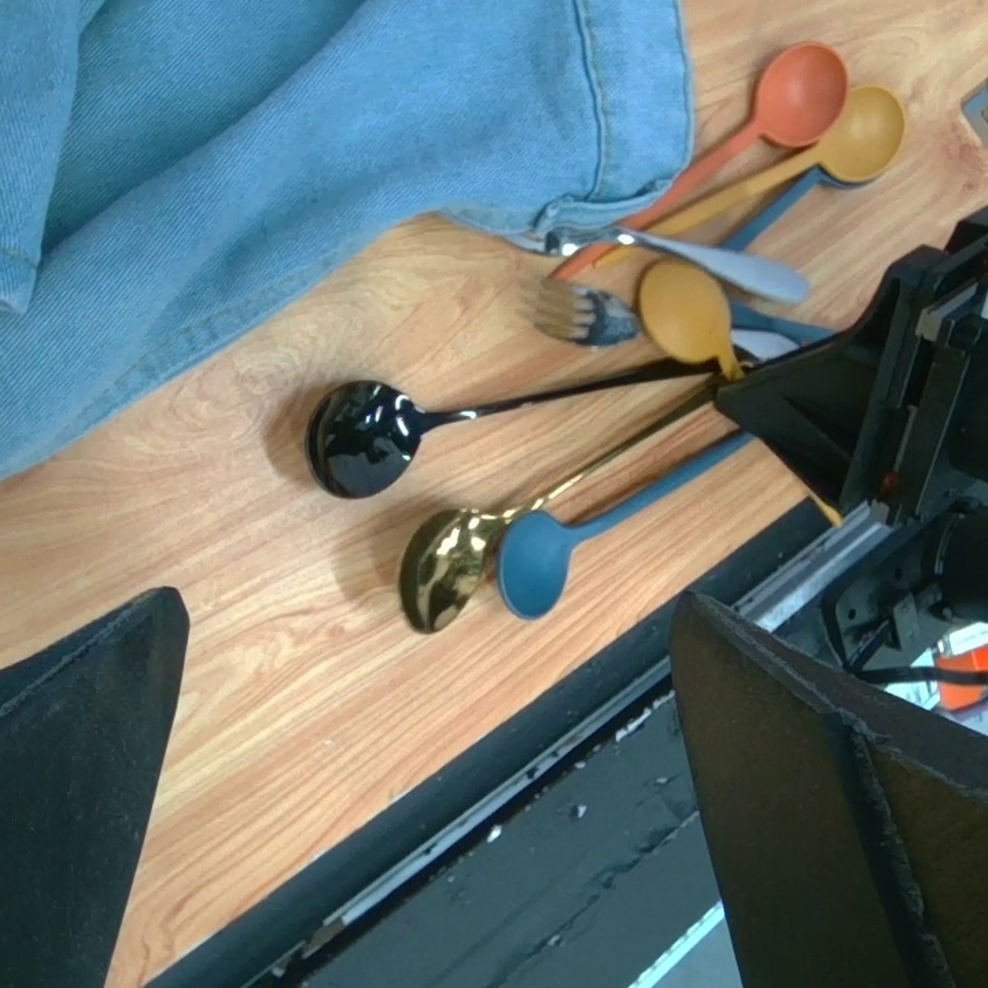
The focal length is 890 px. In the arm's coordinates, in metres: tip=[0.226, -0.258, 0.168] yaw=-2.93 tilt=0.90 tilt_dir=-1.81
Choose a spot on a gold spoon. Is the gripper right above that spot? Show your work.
Gold spoon: at (446, 560)
Spot straight below the gripper: (189, 518)
Error right in the image ≈ 0.090 m
Error up in the image ≈ -0.018 m
Image right, in the arm's axes = (cos(yaw), sin(yaw)) = (cos(-2.93), sin(-2.93)) = (-0.978, -0.210)
Image up, in the arm's axes = (-sin(yaw), cos(yaw)) = (0.210, -0.978)
Move = error right × image right + error up × image up = 0.090 × (-0.978, -0.210) + (-0.018) × (0.210, -0.978) = (-0.092, -0.001) m
New position = tip + move = (0.226, -0.258) + (-0.092, -0.001) = (0.134, -0.259) m
Length of the move = √((-0.092)² + (-0.001)²) = 0.092 m
Lined up (within 0.02 m)? 0.092 ≥ 0.02, so no
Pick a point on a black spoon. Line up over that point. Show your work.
Black spoon: at (367, 423)
Spot straight below the gripper: (189, 518)
Error right in the image ≈ 0.053 m
Error up in the image ≈ 0.032 m
Image right, in the arm's axes = (cos(yaw), sin(yaw)) = (cos(-2.93), sin(-2.93)) = (-0.978, -0.210)
Image up, in the arm's axes = (-sin(yaw), cos(yaw)) = (0.210, -0.978)
Move = error right × image right + error up × image up = 0.053 × (-0.978, -0.210) + 0.032 × (0.210, -0.978) = (-0.045, -0.042) m
New position = tip + move = (0.226, -0.258) + (-0.045, -0.042) = (0.181, -0.300) m
Length of the move = √((-0.045)² + (-0.042)²) = 0.062 m
Lined up before the move (within 0.02 m)? 0.062 ≥ 0.02, so no
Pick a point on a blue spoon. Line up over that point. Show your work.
Blue spoon: at (537, 544)
Spot straight below the gripper: (189, 518)
Error right in the image ≈ 0.134 m
Error up in the image ≈ -0.015 m
Image right, in the arm's axes = (cos(yaw), sin(yaw)) = (cos(-2.93), sin(-2.93)) = (-0.978, -0.210)
Image up, in the arm's axes = (-sin(yaw), cos(yaw)) = (0.210, -0.978)
Move = error right × image right + error up × image up = 0.134 × (-0.978, -0.210) + (-0.015) × (0.210, -0.978) = (-0.134, -0.013) m
New position = tip + move = (0.226, -0.258) + (-0.134, -0.013) = (0.092, -0.271) m
Length of the move = √((-0.134)² + (-0.013)²) = 0.135 m
Lined up before the move (within 0.02 m)? 0.135 ≥ 0.02, so no
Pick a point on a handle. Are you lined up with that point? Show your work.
Handle: at (714, 454)
Spot straight below the gripper: (189, 518)
Error right in the image ≈ 0.234 m
Error up in the image ≈ 0.018 m
Image right, in the arm's axes = (cos(yaw), sin(yaw)) = (cos(-2.93), sin(-2.93)) = (-0.978, -0.210)
Image up, in the arm's axes = (-sin(yaw), cos(yaw)) = (0.210, -0.978)
Move = error right × image right + error up × image up = 0.234 × (-0.978, -0.210) + 0.018 × (0.210, -0.978) = (-0.225, -0.067) m
New position = tip + move = (0.226, -0.258) + (-0.225, -0.067) = (0.001, -0.325) m
Length of the move = √((-0.225)² + (-0.067)²) = 0.235 m
Lined up (within 0.02 m)? 0.235 ≥ 0.02, so no
